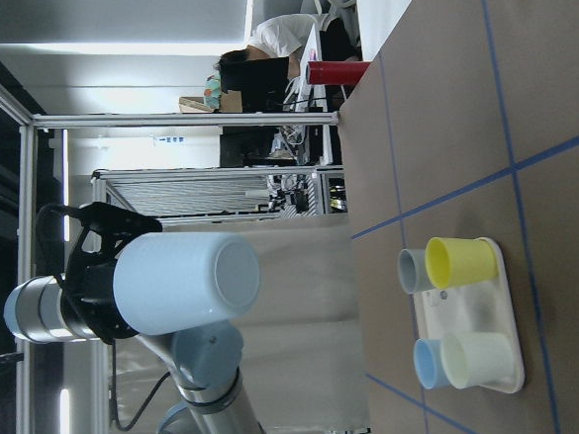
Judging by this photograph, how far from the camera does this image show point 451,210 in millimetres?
784

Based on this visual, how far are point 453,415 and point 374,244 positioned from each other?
0.468 m

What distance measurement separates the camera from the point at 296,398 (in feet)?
5.952

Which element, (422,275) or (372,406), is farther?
(372,406)

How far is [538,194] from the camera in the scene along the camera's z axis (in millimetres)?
570

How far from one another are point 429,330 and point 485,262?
298 mm

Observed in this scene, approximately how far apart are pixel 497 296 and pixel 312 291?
4.222 feet

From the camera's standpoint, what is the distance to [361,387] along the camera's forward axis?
184.5 centimetres

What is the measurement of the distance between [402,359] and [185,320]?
0.765m

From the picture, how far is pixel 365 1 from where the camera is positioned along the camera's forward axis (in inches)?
56.31

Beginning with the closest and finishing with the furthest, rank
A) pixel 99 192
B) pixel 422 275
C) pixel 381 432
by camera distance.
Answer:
pixel 422 275 < pixel 381 432 < pixel 99 192

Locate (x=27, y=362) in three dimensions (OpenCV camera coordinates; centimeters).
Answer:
(-68.4, 38.0, 120.0)

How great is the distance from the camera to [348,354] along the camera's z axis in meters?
1.877

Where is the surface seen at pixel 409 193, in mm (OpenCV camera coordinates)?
(251, -50, 957)

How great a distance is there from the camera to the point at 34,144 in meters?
1.303

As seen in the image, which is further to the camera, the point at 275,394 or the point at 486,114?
the point at 275,394

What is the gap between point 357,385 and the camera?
1.845m

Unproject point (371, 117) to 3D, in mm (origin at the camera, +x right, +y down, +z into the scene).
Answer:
(209, -254, 1157)

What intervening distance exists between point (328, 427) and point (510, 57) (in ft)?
5.180

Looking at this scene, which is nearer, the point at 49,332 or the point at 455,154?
the point at 49,332

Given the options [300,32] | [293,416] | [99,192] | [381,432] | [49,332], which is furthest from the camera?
[300,32]

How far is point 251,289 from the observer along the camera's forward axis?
408 mm

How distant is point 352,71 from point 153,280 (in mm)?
1045
